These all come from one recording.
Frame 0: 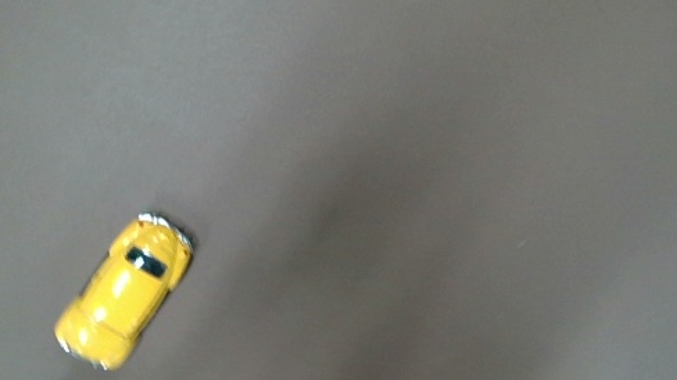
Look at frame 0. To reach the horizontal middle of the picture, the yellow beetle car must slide right.
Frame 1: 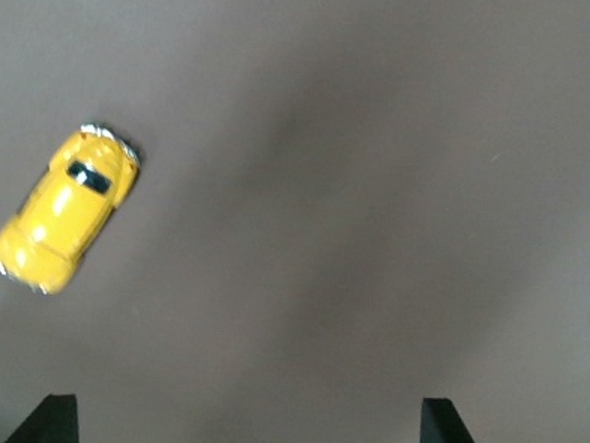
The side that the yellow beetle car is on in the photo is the left.
